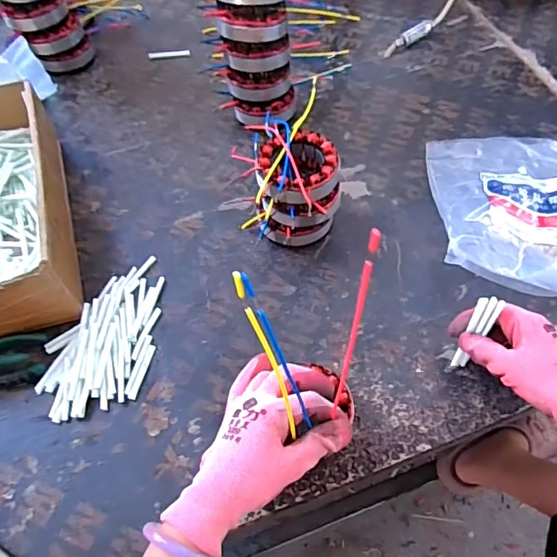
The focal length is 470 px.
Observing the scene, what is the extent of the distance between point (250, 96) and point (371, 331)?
0.36 metres

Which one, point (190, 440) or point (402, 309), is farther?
point (402, 309)

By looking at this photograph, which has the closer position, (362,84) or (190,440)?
(190,440)

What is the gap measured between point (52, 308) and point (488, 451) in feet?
2.15

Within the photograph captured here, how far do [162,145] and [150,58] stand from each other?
0.20 meters

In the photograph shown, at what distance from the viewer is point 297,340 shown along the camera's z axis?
1.588 feet

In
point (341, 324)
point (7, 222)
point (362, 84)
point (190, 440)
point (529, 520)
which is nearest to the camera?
point (190, 440)

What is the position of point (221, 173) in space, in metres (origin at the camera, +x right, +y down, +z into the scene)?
(-0.072, -0.133, 0.643)

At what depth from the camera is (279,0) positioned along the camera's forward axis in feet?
1.98

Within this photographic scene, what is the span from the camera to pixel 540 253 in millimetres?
494

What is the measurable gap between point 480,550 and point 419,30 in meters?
0.90

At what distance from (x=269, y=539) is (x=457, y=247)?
566 millimetres

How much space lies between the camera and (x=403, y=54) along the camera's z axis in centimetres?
75.5

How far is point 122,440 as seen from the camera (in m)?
0.44

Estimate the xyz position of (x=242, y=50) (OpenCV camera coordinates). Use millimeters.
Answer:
(-42, -277, 626)

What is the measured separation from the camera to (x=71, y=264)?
53.2cm

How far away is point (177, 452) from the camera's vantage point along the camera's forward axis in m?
0.43

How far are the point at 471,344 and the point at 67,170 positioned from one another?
550mm

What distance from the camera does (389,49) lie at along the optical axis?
29.77 inches

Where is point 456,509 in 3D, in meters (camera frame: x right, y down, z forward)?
(0.352, 0.456, 0.857)

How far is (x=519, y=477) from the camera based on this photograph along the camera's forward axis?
2.098ft

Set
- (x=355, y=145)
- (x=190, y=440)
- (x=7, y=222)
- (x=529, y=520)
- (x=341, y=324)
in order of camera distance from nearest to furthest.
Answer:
1. (x=190, y=440)
2. (x=341, y=324)
3. (x=7, y=222)
4. (x=355, y=145)
5. (x=529, y=520)

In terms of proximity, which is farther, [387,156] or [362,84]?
[362,84]
